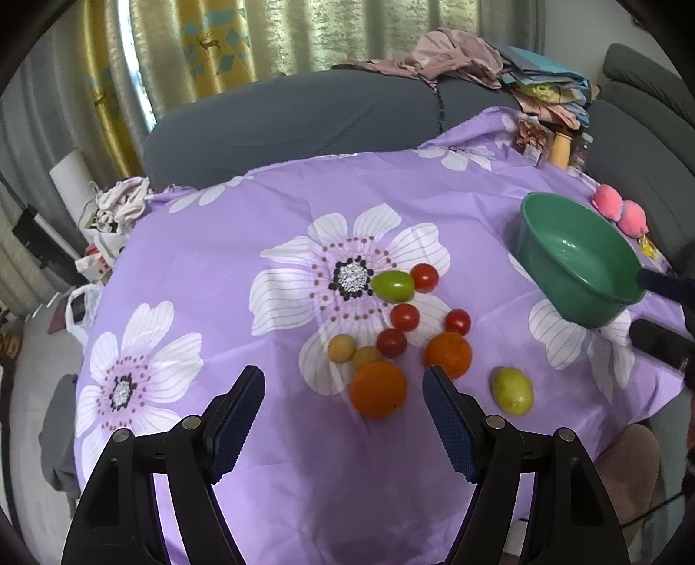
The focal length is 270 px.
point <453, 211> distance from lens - 368mm
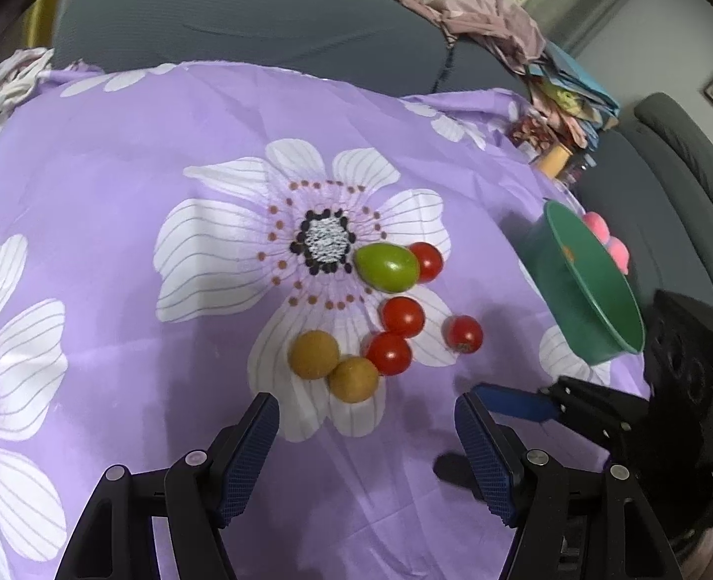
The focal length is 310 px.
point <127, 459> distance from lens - 95mm
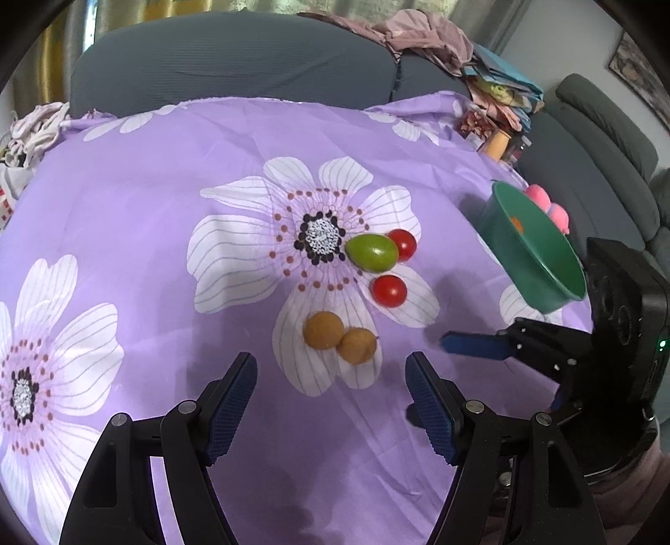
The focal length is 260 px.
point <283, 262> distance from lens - 202mm
